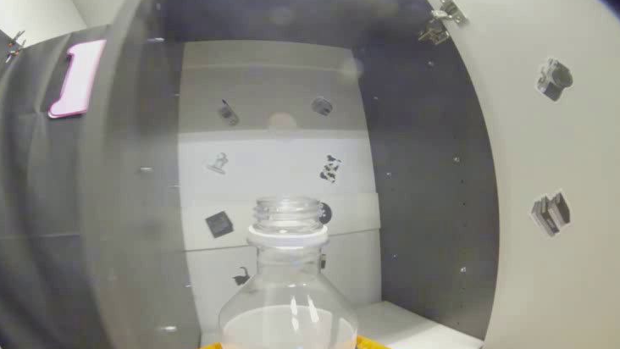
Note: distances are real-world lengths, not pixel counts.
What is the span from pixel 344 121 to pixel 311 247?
467 millimetres

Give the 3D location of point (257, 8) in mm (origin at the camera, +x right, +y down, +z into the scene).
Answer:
(-79, -321, 367)

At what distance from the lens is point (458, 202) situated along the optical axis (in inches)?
12.83

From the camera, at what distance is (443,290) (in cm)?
33.9

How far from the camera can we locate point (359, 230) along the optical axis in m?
0.502

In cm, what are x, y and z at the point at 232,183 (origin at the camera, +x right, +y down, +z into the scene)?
(-13.1, 1.6, 44.4)

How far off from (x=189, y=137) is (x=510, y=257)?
0.515m

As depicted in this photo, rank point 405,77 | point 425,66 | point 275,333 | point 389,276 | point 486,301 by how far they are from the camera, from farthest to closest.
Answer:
point 389,276 > point 405,77 > point 425,66 > point 486,301 > point 275,333

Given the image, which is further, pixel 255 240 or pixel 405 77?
pixel 405 77

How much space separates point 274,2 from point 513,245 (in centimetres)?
50.4

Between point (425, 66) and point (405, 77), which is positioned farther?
point (405, 77)

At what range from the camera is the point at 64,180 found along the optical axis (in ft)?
1.559

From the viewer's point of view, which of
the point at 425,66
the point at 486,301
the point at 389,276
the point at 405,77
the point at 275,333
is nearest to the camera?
the point at 275,333

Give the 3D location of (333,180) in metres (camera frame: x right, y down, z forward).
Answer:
(0.044, 0.013, 0.502)

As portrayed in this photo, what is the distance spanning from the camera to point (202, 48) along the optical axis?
1.545ft

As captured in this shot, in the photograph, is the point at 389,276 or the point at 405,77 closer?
the point at 405,77

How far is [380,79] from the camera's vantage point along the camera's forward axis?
481mm

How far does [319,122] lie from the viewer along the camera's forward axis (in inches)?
20.40

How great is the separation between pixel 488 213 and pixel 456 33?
267mm

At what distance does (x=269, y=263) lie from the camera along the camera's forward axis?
0.326 ft

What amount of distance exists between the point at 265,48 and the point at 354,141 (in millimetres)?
290

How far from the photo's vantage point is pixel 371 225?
0.511 meters

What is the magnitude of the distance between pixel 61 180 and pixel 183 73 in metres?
0.447
